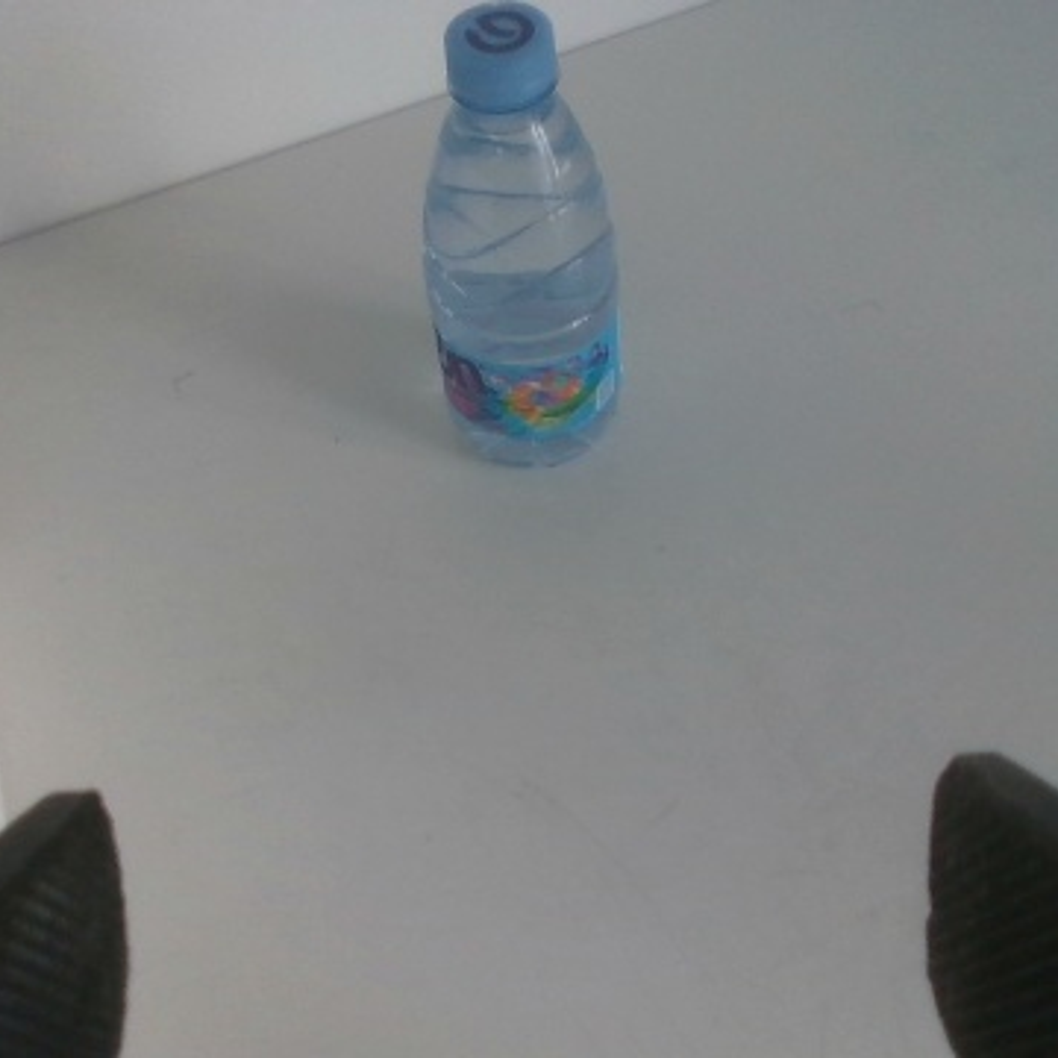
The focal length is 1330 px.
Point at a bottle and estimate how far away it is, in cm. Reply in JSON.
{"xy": [518, 233], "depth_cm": 41.0}
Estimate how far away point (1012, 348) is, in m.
0.504
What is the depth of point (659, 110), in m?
0.613
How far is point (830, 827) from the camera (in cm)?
39.9
